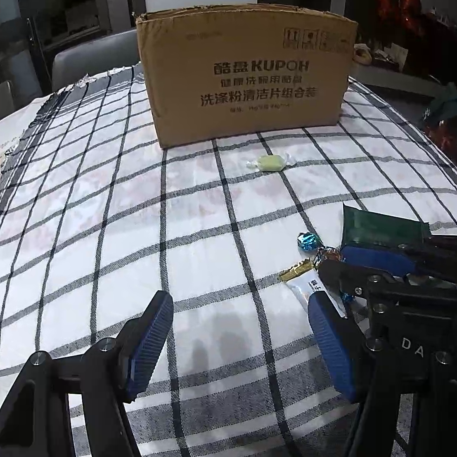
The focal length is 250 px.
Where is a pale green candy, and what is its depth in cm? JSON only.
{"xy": [272, 162], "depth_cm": 24.6}
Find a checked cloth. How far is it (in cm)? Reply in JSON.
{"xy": [95, 218], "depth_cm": 21.6}
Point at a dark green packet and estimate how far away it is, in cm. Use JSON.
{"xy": [363, 227], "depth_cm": 19.4}
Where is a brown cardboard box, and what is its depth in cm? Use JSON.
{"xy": [223, 69], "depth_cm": 21.4}
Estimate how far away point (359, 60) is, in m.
1.689
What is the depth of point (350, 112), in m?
0.343
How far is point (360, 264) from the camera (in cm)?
16.7
